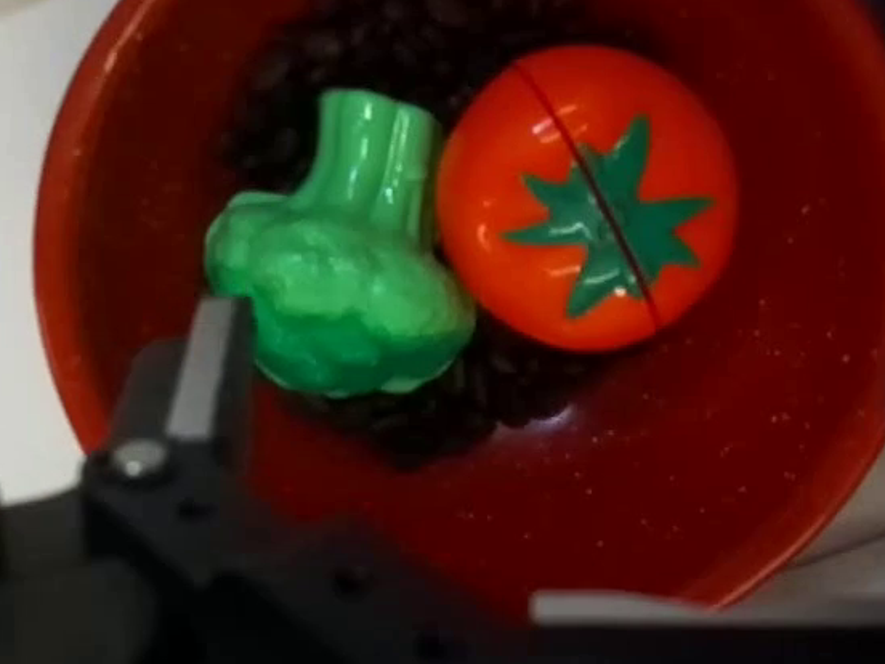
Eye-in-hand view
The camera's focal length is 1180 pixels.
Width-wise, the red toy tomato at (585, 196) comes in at 0.053 m.
